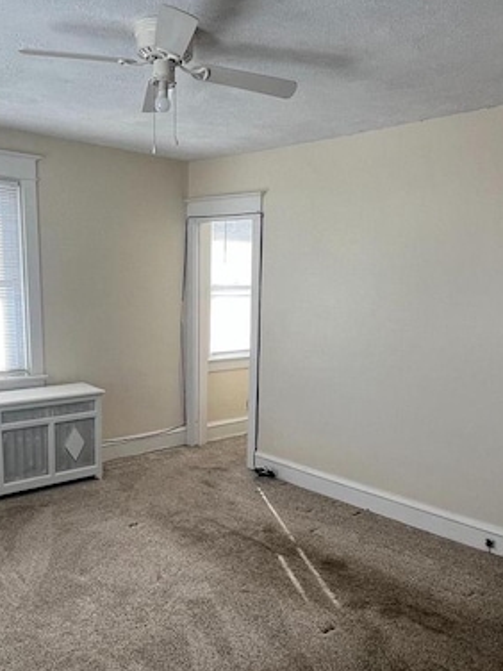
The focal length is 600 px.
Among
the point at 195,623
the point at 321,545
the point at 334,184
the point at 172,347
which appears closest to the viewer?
the point at 195,623

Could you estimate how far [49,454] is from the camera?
440cm

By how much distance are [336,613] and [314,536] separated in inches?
35.6

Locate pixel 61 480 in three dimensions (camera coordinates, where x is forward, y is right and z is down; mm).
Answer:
(4504, -1434, 1132)

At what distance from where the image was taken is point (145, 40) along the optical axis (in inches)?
99.3

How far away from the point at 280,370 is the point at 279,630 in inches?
94.5

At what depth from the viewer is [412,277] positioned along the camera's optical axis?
3.91 meters

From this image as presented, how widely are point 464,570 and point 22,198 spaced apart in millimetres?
3911

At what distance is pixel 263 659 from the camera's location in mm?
2445

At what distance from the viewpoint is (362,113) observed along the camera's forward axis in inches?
145

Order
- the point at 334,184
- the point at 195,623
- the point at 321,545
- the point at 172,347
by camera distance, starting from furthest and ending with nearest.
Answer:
the point at 172,347, the point at 334,184, the point at 321,545, the point at 195,623

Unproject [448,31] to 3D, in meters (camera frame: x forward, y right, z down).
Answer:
(2.49, 0.78, -1.17)

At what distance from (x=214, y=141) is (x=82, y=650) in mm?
3468

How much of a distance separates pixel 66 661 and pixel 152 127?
3.25 metres

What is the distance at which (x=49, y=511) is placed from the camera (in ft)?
13.2

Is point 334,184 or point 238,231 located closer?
point 334,184

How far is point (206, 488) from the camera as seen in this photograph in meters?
4.58

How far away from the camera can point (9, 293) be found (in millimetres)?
4602

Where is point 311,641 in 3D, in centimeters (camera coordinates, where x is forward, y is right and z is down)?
(258, 27, 139)

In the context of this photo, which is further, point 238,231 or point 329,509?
point 238,231

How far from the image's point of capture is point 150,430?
5.46 metres

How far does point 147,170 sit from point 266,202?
1141 millimetres

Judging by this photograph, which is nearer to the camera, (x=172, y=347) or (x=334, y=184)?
(x=334, y=184)
